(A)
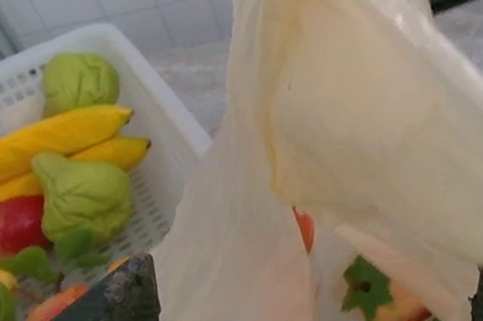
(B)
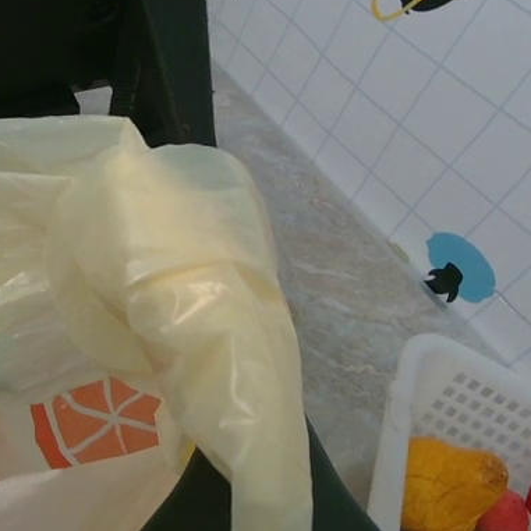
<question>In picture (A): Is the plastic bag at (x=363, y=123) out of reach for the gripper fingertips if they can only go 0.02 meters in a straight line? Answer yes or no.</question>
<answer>yes</answer>
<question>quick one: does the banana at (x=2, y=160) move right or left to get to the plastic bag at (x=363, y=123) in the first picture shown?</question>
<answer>right</answer>
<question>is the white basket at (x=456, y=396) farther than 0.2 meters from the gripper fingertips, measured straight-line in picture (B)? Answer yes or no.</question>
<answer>yes</answer>
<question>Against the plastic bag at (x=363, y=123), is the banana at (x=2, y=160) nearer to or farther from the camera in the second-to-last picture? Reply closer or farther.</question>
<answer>farther</answer>
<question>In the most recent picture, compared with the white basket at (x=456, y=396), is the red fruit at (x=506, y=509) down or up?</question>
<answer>down</answer>
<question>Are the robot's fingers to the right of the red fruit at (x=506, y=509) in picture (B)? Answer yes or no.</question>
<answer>no</answer>
